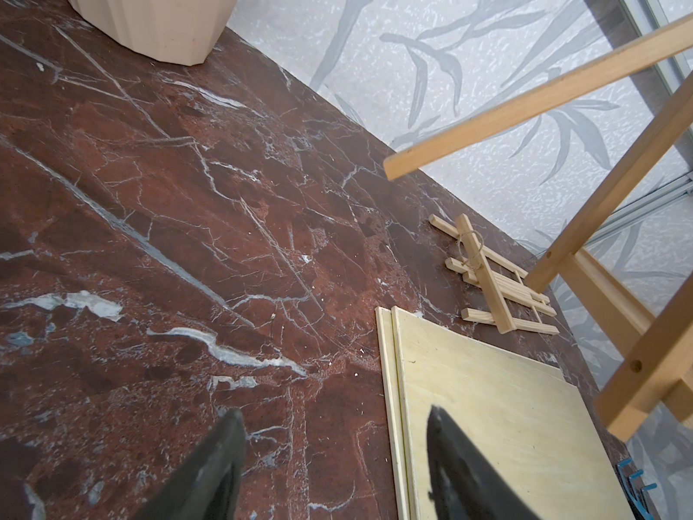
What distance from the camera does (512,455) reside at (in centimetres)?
35.1

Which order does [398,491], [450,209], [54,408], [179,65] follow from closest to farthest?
[54,408] → [398,491] → [179,65] → [450,209]

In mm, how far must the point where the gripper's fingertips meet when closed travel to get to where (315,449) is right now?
162

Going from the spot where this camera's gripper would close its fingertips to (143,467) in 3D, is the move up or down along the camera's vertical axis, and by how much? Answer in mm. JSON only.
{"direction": "down", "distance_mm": 62}

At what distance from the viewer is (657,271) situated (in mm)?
717

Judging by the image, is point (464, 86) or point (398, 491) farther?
point (464, 86)

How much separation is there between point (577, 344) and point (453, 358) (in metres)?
0.636

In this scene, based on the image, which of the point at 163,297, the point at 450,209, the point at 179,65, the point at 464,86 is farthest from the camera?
the point at 450,209

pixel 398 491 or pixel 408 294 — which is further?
pixel 408 294

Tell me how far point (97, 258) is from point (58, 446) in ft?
0.358

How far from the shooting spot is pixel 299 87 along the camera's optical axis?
0.505 meters

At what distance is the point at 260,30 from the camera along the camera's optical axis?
494 mm

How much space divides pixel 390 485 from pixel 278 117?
0.435 m

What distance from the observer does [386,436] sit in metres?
0.275

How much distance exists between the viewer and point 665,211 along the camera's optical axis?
0.741 metres

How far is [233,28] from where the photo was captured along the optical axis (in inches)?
19.30

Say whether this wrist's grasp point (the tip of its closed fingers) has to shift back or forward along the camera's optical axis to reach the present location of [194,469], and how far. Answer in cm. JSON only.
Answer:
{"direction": "back", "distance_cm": 2.7}

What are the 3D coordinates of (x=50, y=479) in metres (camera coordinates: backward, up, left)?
(-0.141, -0.104, 0.150)

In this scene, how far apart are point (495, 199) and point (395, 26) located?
18.32 inches

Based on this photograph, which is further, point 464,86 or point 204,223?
point 464,86

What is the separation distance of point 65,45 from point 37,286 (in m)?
0.236

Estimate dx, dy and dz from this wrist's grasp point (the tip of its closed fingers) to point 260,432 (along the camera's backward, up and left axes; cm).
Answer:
(-11.4, -6.7, 5.9)

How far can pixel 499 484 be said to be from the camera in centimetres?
6.6

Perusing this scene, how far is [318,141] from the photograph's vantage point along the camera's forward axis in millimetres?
455

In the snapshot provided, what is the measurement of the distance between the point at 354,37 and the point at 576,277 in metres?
0.486

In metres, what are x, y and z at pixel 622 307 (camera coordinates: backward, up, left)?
(-0.233, -0.034, -0.211)

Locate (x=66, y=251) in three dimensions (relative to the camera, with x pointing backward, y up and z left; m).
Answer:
(-0.189, 0.005, 0.190)
